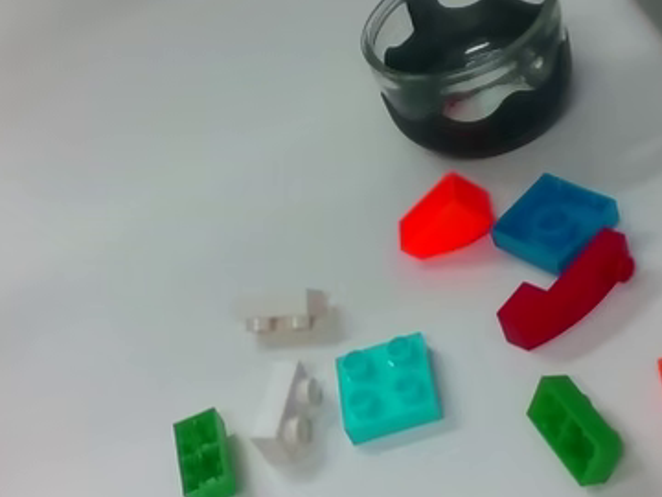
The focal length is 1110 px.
(1) depth of the point at x=449, y=341
No need to be exact.
Solution: around 15 in
(2) depth of the point at x=353, y=81
No need to be exact.
Solution: around 20 in
(3) depth of the point at x=528, y=186
No need to be exact.
Solution: around 17 in
(4) depth of the point at x=164, y=92
No need to be exact.
Solution: around 22 in
(5) depth of the point at x=523, y=380
No need to be exact.
Solution: around 14 in
(6) depth of the point at x=348, y=242
No need to be exact.
Solution: around 17 in
(7) how far the point at x=353, y=81 from the point at x=164, y=92
No need to be exact.
Solution: around 4 in
